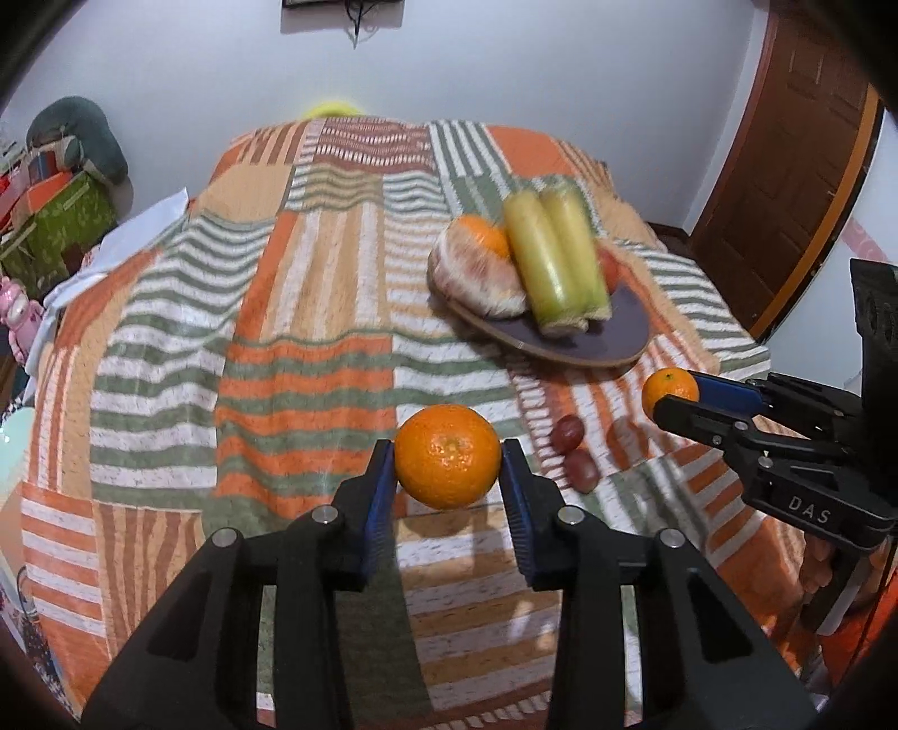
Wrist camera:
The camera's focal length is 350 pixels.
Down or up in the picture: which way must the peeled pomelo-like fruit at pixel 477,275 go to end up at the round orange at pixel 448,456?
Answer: down
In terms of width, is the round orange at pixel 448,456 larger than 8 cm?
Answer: no
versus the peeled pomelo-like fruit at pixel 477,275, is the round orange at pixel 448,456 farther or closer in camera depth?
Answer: closer
